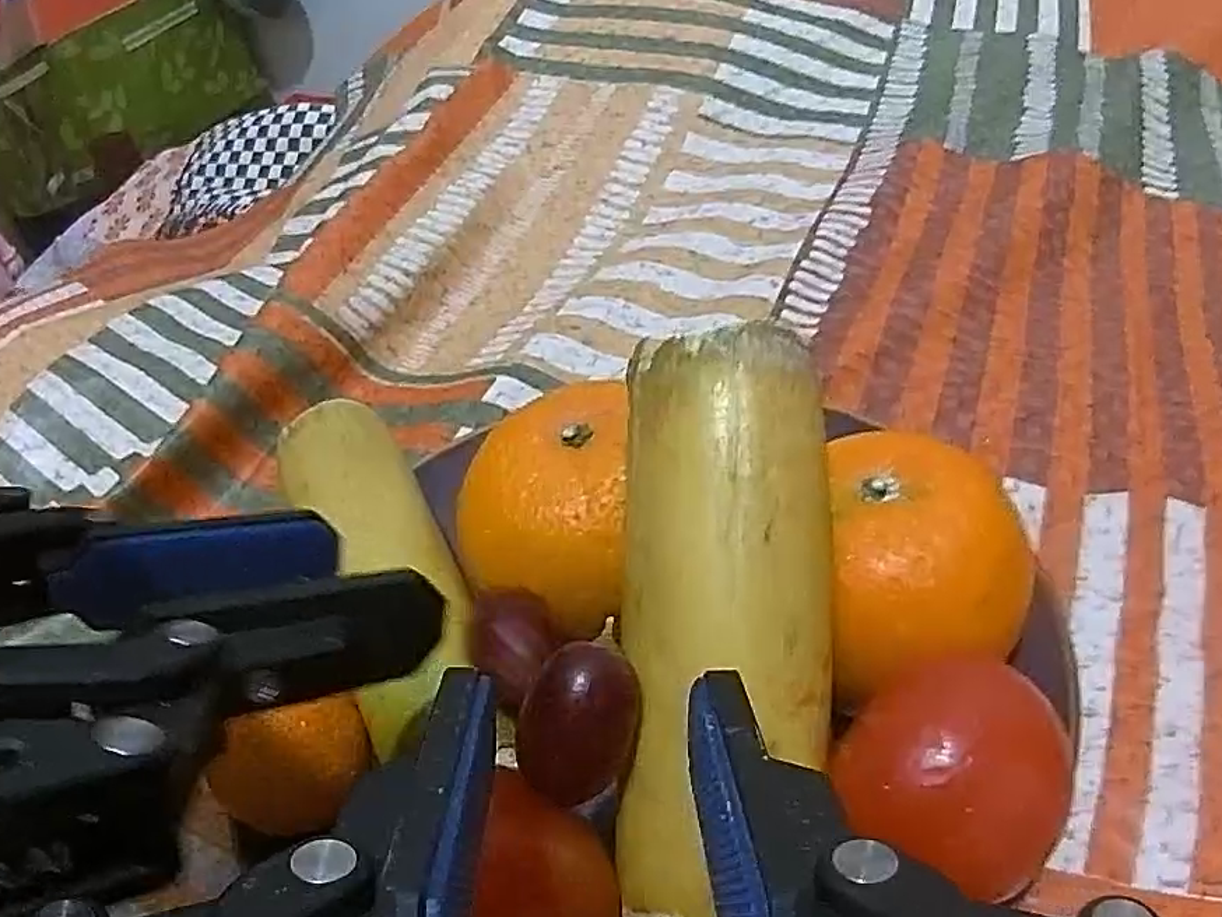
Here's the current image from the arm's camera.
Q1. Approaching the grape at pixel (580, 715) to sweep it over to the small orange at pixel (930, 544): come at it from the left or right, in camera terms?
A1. Left

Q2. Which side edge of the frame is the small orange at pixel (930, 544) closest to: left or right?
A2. Right

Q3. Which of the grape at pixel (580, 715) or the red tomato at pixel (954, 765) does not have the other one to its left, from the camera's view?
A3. The grape

